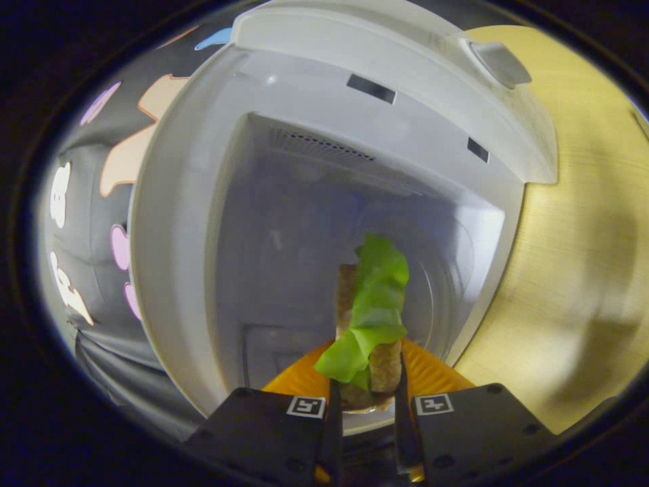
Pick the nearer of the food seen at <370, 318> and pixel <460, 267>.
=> food seen at <370, 318>
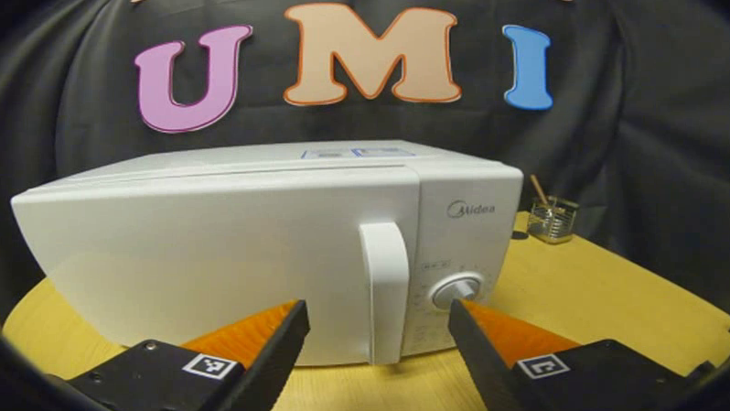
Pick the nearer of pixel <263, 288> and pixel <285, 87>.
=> pixel <263, 288>
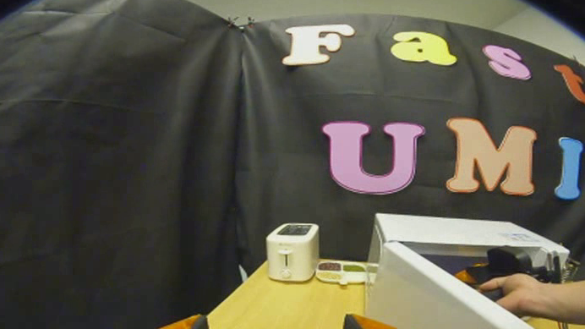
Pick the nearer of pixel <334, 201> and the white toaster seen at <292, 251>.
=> white toaster seen at <292, 251>
